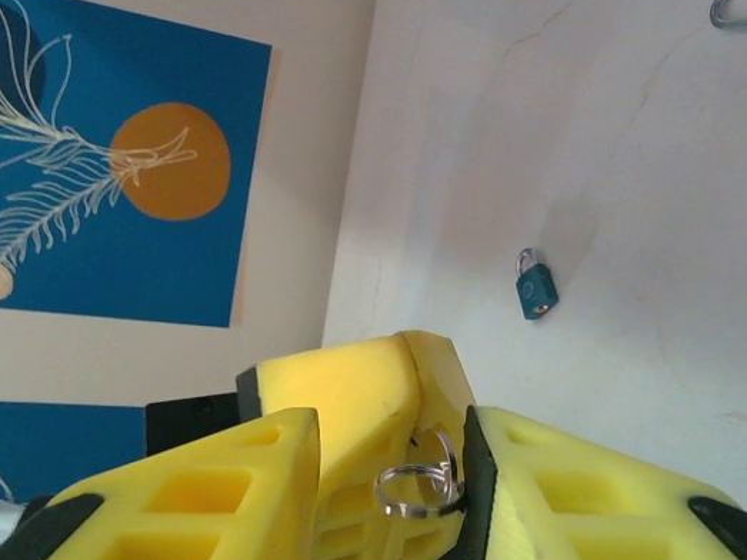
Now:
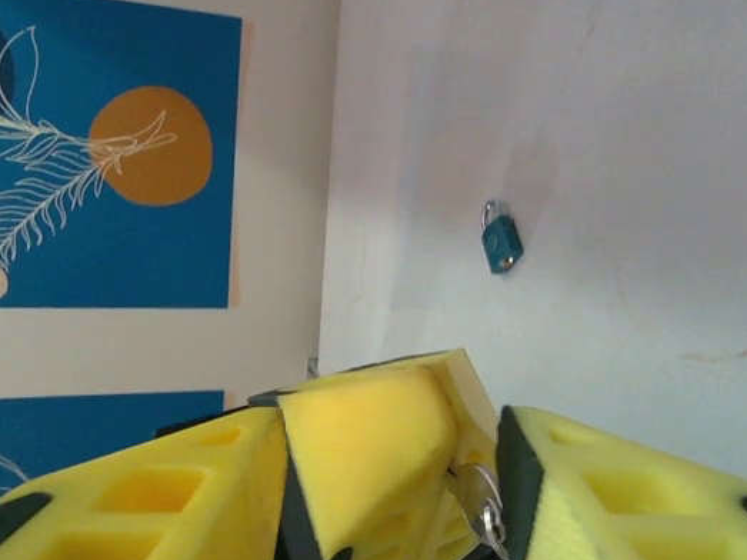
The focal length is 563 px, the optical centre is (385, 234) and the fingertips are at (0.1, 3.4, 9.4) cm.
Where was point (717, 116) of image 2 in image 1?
out of view
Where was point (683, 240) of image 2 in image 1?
[730, 305]
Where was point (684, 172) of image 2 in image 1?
[736, 242]
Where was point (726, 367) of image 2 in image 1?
out of view
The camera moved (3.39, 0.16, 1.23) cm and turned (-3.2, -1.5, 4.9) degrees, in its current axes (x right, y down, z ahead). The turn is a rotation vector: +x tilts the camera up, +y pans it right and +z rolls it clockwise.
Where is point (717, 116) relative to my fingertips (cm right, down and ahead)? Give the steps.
Same point in image 1: out of view, so can't triangulate
Depth by eye ~ 19.0 cm
Right of the camera = (x - centre x) * depth / focal length = (717 - 385) * 19.0 / 563 = 11.2 cm
Down from the camera = (y - centre y) * depth / focal length = (116 - 234) * 19.0 / 563 = -4.0 cm
Offset = (right, down, depth) - fingertips = (11.2, -4.0, 19.0) - (0.1, 3.4, 9.4) = (11.1, -7.4, 9.6) cm
Would the fingertips close on that exact spot? no
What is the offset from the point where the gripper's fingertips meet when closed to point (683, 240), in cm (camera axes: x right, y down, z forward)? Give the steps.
Same point in image 1: (730, 305)
Lens distortion: small
With the camera's turn undone = (730, 305) rotated by (3.2, 1.5, -4.9) degrees = (753, 244)
Shift in x = 753 - 683 = 70 px
Pixels from centre = 753 - 385 = 368 px
Depth = (focal length * move right - pixels from centre * move ahead) / shift = (563 * 3.39 - 368 * 1.23) / 70 = (1908.57 - 452.64) / 70 = 1455.93 / 70 = 20.8 cm
Right of the camera = (x - centre x) * depth / focal length = (683 - 385) * 20.8 / 563 = 11.0 cm
Down from the camera = (y - centre y) * depth / focal length = (240 - 234) * 20.8 / 563 = 0.2 cm
Offset = (right, down, depth) - fingertips = (11.0, 0.2, 20.8) - (0.1, 3.4, 9.4) = (10.9, -3.2, 11.4) cm
Would the fingertips close on that exact spot? no
